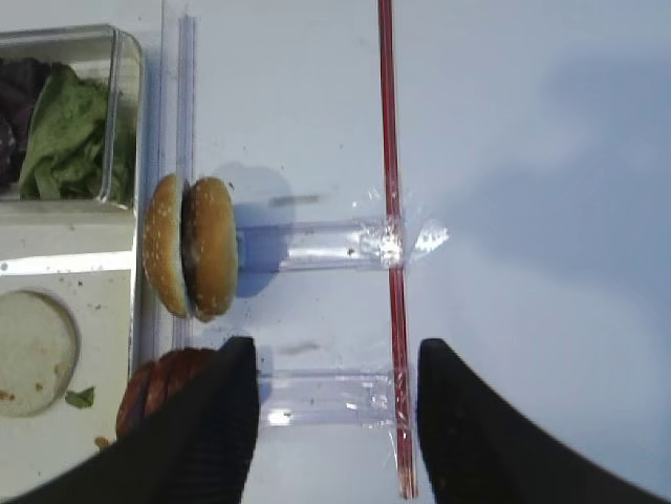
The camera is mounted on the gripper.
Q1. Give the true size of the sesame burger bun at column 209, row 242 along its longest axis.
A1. 92 mm.

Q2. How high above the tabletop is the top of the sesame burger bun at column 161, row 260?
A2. 93 mm.

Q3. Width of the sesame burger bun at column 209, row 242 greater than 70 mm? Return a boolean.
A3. False

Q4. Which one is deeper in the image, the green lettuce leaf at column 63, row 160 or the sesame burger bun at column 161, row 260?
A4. The green lettuce leaf.

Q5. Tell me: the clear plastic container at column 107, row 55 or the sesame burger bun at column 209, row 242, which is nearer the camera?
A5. The sesame burger bun.

